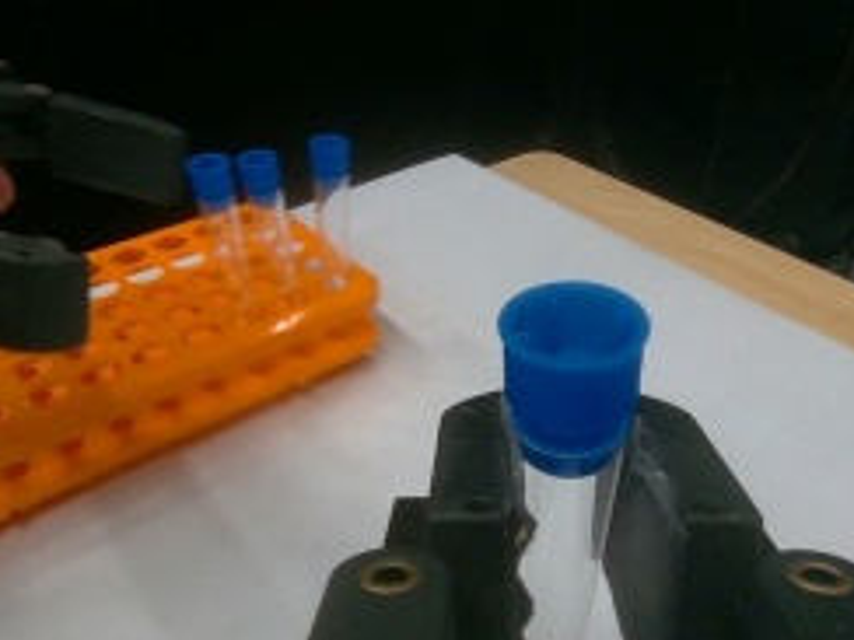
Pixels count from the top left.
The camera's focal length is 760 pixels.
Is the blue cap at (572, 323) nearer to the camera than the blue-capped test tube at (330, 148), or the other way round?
Looks like the blue cap.
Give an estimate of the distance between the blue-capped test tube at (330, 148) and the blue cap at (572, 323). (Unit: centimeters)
About 28.2 centimeters apart.
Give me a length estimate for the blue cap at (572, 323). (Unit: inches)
close to 0.7 inches
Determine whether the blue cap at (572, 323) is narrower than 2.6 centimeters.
yes
